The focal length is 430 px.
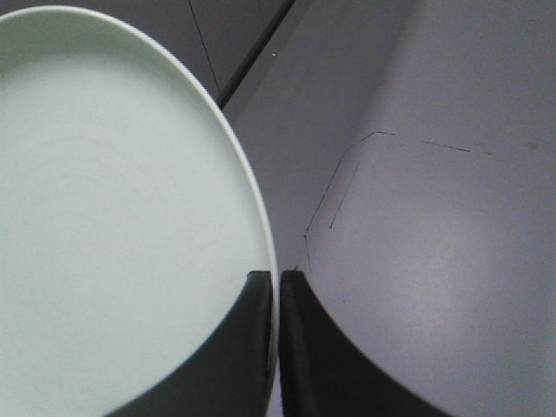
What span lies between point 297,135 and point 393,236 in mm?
518

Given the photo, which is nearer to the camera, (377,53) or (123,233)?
(123,233)

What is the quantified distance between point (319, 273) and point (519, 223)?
1.789 ft

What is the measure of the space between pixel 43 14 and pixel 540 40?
1.887m

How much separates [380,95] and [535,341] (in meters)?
0.932

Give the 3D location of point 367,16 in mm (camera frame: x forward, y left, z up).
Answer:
(1906, -407, 789)

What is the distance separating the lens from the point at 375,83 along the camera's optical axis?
5.273 ft

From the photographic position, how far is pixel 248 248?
0.142 m

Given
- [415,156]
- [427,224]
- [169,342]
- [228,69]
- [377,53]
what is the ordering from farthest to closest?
[377,53], [228,69], [415,156], [427,224], [169,342]

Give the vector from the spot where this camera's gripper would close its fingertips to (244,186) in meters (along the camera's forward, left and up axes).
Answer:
(0.024, 0.011, 0.032)

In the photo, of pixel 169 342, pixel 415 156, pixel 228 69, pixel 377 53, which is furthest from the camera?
pixel 377 53

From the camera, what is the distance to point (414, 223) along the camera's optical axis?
1195 mm

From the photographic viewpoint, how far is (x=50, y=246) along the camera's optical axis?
0.161 metres

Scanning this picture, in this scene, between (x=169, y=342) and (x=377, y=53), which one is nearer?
(x=169, y=342)

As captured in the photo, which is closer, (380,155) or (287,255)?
(287,255)

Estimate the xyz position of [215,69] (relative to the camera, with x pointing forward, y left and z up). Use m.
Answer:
(1.449, 0.204, 0.419)

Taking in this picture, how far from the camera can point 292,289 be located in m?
0.102

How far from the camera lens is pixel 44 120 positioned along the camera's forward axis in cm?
16.8

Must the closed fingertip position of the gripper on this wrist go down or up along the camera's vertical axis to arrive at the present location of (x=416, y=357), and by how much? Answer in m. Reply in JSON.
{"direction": "down", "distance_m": 0.346}

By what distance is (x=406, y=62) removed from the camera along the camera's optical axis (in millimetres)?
1662

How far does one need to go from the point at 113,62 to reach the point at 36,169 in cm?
5.2

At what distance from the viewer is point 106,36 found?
157mm

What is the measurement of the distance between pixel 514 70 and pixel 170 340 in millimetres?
1715

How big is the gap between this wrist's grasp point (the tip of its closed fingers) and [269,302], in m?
0.024

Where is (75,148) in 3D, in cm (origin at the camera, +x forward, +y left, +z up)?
(16.3, 7.6, 1.7)

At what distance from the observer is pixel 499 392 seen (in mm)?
918

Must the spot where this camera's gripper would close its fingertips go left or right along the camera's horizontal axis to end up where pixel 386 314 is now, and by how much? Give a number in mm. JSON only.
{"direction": "right", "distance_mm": 270}
